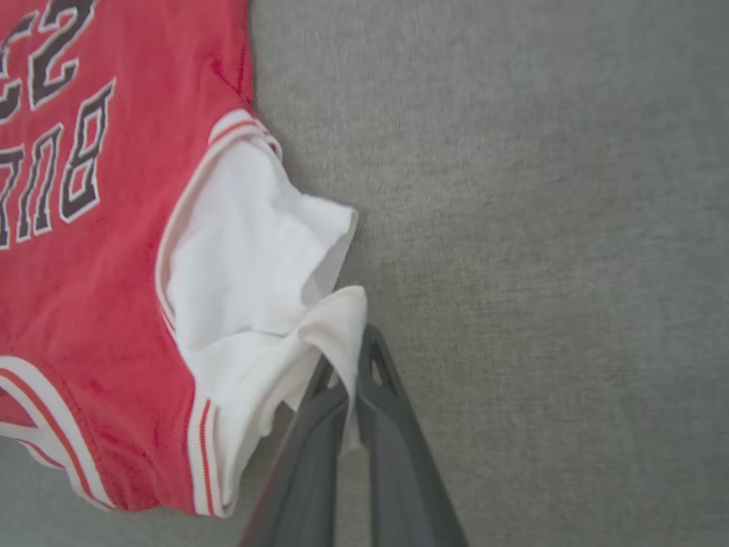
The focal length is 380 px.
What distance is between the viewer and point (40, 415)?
0.517ft

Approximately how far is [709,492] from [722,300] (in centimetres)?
5.4

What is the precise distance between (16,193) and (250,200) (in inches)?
6.32

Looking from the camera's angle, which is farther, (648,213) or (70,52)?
(70,52)

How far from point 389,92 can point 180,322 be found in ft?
0.378

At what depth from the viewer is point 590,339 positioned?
11.7 cm

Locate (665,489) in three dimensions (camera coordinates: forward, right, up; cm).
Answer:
(10.9, 8.7, -6.2)

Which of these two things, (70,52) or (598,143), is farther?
(70,52)

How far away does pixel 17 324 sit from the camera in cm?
18.0

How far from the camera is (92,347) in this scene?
158mm

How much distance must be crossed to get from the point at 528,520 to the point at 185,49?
0.724ft

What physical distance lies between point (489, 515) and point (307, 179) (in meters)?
0.135

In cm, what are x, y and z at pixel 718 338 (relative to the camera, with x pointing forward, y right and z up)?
(10.6, 9.9, -1.8)

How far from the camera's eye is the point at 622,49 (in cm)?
12.2

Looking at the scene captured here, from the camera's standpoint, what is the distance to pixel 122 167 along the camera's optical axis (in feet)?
0.530

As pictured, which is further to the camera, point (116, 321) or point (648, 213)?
point (116, 321)

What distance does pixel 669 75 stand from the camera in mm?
117

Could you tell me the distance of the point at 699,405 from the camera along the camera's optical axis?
0.107 metres

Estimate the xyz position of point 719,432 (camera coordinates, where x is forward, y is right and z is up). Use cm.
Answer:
(10.5, 9.9, -4.4)

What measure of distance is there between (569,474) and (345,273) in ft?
0.316

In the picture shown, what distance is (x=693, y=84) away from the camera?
0.378 feet
